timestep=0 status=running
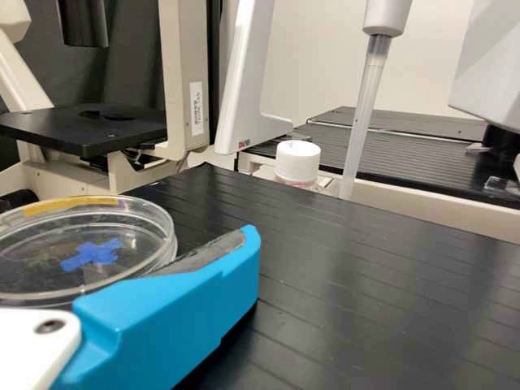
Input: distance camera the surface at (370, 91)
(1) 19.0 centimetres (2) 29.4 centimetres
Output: 2
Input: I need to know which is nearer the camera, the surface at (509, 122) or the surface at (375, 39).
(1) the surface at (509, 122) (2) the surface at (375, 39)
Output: 2
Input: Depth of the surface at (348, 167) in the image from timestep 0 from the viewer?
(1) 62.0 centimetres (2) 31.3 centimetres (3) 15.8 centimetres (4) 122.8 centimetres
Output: 2
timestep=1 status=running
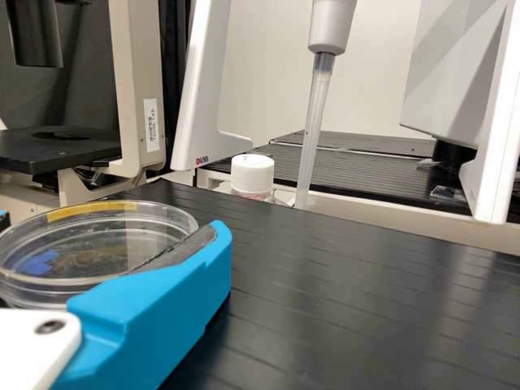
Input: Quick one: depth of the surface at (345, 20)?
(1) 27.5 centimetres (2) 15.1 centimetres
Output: 1
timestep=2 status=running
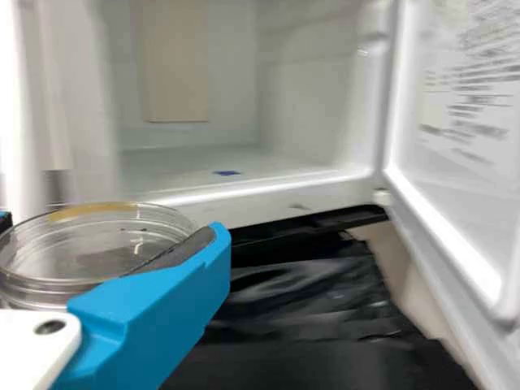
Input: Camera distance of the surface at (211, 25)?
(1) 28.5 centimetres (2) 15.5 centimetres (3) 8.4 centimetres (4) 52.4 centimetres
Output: 4
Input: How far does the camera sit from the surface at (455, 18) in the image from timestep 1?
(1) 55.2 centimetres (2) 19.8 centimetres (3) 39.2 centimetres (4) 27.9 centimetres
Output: 3
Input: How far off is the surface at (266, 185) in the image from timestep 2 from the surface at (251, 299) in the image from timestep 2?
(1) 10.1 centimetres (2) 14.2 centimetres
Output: 1
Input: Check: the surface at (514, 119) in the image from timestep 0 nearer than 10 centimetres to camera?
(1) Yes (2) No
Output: 2
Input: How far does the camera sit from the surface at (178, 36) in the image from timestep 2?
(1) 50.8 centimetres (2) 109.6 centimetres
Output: 1
